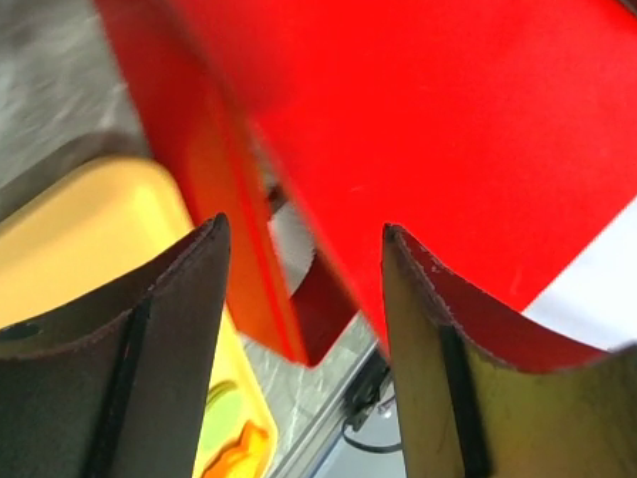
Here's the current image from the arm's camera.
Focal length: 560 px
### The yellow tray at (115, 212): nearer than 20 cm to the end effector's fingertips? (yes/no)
yes

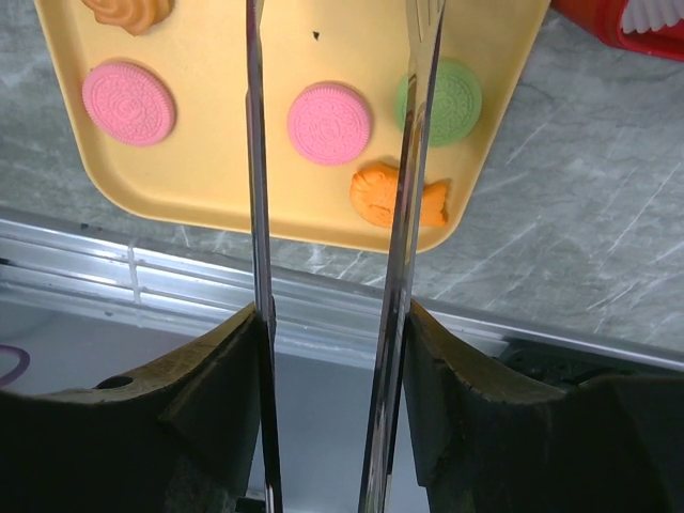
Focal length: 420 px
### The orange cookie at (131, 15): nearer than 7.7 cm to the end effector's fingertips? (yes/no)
no

